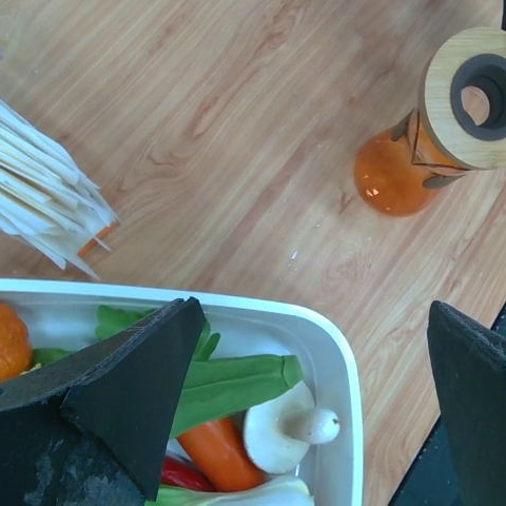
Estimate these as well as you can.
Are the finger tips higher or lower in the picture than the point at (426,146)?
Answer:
lower
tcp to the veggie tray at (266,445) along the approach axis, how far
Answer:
3cm
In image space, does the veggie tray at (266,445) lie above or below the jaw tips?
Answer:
below
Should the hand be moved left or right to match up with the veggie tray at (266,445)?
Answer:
left
